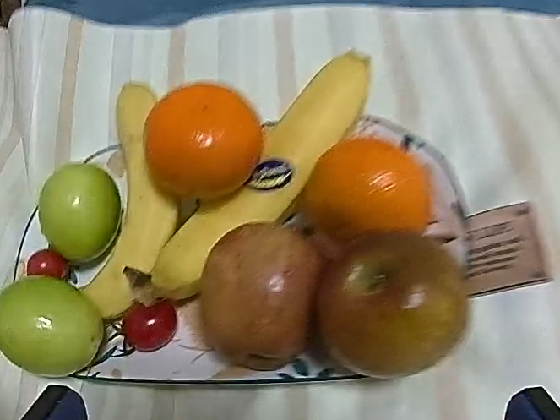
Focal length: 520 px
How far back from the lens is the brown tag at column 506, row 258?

9.8 in.

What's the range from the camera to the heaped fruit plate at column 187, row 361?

10.3 in.

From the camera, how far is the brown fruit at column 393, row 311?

7.5 in.

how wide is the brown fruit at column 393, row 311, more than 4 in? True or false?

False.

